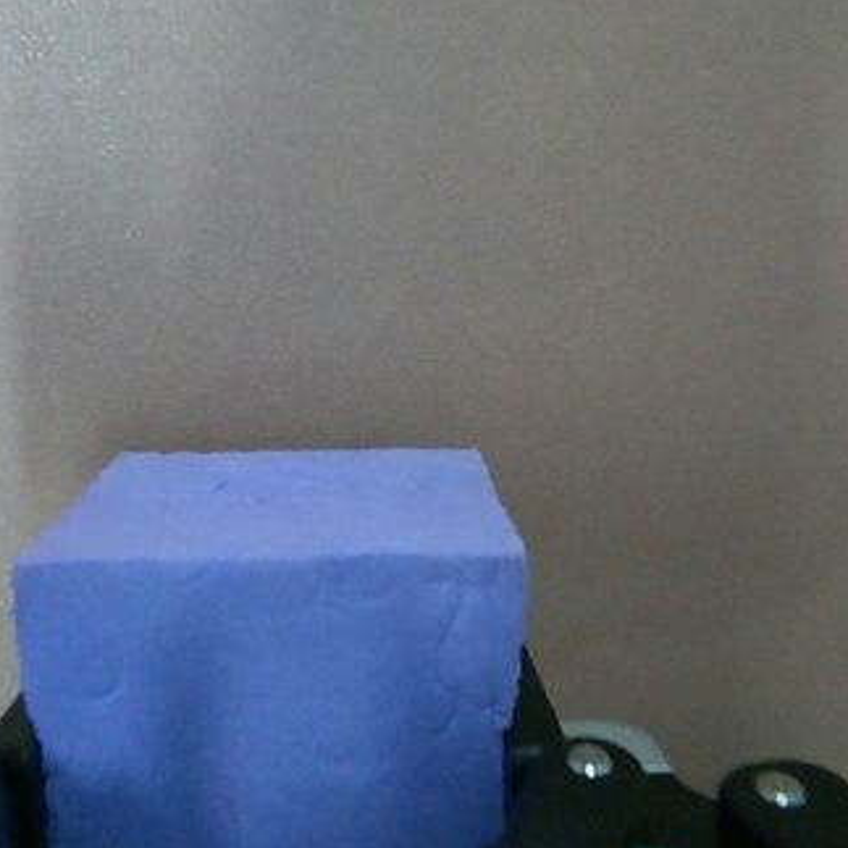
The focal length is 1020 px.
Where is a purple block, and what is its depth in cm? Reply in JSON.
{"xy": [269, 644], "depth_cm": 12.1}
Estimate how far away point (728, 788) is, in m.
0.11
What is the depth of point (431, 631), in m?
0.12
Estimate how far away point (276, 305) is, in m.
0.18
